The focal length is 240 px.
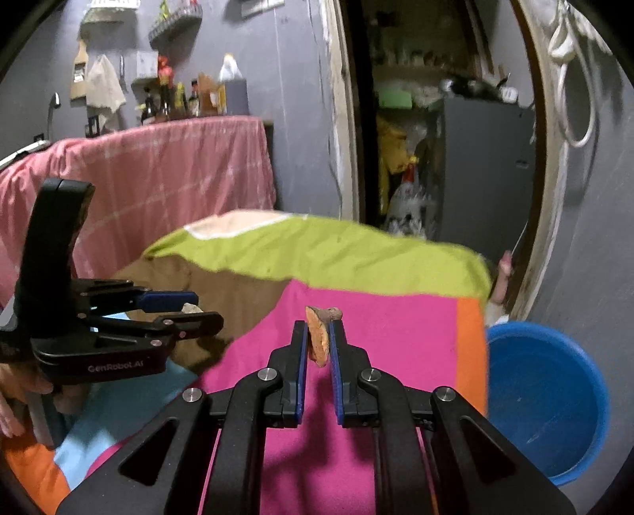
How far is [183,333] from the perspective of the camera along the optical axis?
0.450 ft

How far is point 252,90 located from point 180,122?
1.314ft

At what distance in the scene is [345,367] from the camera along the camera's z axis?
7.8 centimetres

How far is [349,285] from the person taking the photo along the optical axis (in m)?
0.242

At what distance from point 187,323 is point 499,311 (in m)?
1.098

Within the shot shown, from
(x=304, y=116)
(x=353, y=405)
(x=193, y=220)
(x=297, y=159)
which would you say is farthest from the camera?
(x=297, y=159)

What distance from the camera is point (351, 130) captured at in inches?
25.72

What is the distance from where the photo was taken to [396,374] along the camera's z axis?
0.143 m

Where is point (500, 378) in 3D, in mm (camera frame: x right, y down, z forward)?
(314, 193, 287)

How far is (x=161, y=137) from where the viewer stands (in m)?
0.347

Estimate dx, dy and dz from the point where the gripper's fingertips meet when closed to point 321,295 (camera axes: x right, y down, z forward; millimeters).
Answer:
(6, -6, 104)

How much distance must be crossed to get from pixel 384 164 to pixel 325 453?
5.329ft

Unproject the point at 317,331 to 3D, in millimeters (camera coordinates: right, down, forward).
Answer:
(2, 32, 111)

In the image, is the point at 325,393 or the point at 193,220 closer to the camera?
the point at 325,393

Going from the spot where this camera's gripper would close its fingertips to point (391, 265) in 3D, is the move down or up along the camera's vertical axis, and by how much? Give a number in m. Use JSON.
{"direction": "up", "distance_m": 0.035}

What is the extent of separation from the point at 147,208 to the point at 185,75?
0.780 meters

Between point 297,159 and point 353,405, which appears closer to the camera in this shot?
point 353,405

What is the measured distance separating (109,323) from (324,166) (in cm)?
72.0

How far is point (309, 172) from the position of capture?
74.1cm

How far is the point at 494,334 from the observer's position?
264mm

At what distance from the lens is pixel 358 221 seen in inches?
32.16

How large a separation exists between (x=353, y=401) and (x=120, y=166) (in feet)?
1.483

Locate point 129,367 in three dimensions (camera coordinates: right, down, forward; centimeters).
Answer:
(-9.2, 5.1, 8.6)

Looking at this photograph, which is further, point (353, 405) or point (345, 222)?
point (345, 222)

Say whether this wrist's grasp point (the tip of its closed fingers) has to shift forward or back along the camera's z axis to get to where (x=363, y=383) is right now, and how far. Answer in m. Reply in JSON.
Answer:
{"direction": "back", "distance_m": 0.060}

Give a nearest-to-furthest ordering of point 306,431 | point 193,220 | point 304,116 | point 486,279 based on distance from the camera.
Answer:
point 306,431
point 486,279
point 193,220
point 304,116

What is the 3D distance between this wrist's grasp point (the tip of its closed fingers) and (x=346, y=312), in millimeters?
82
